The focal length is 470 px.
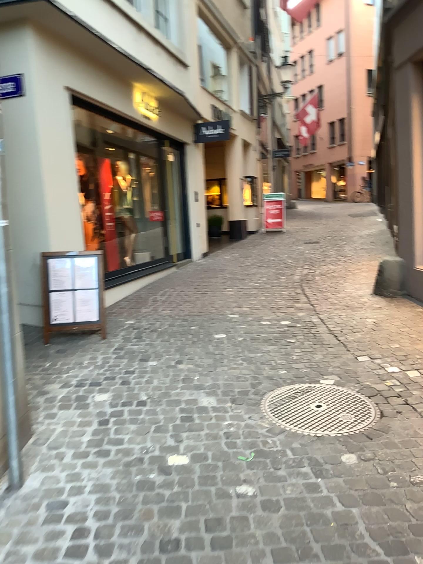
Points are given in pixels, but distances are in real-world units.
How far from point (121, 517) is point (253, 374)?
1697 millimetres

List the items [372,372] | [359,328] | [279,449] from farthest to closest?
[359,328]
[372,372]
[279,449]

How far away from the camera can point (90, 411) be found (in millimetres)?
2969

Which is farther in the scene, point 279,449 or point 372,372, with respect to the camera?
point 372,372

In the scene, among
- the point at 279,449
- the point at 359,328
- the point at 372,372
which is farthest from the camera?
the point at 359,328

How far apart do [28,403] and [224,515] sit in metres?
1.68

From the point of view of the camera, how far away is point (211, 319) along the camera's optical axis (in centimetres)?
495

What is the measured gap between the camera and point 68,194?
495cm

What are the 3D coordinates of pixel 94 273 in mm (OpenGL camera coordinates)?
(-1108, 25, -4504)

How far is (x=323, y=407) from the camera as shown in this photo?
117 inches

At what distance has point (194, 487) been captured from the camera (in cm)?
220

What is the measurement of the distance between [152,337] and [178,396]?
1334 millimetres

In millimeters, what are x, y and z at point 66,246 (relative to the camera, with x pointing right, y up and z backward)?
(-1523, 306, -4961)

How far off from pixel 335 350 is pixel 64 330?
8.20ft

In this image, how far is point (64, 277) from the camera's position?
439 centimetres

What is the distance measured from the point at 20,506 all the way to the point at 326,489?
1389 millimetres

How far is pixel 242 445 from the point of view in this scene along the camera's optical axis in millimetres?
2562

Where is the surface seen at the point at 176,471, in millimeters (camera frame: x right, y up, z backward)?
(-170, -968, -2328)

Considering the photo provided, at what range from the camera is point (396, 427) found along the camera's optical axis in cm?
268

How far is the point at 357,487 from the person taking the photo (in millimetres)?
2158

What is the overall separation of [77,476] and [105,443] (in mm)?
304

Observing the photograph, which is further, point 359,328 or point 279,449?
point 359,328
